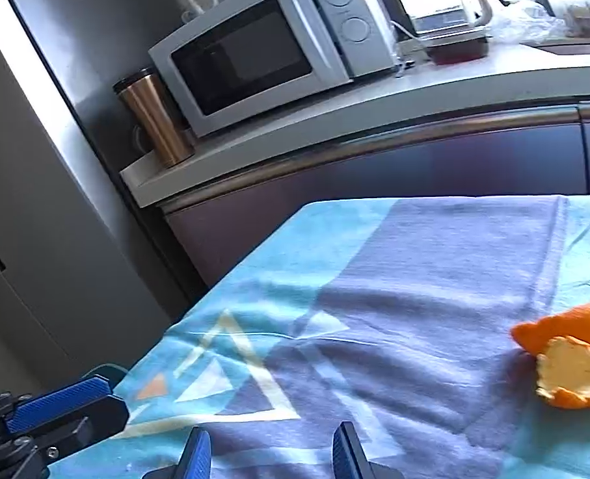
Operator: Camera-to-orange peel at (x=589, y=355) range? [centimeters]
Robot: approx. 14.2 centimeters
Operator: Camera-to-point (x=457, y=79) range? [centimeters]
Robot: approx. 47.1 centimeters
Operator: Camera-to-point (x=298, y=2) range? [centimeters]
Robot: approx. 60.9 centimeters
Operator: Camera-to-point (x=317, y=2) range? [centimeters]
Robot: approx. 64.0 centimeters
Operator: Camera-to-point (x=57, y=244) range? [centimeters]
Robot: approx. 74.6 centimeters
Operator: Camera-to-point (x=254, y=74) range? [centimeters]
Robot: approx. 74.6 centimeters
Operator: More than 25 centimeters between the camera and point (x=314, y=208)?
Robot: yes
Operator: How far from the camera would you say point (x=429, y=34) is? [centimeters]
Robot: approx. 81.2 centimeters
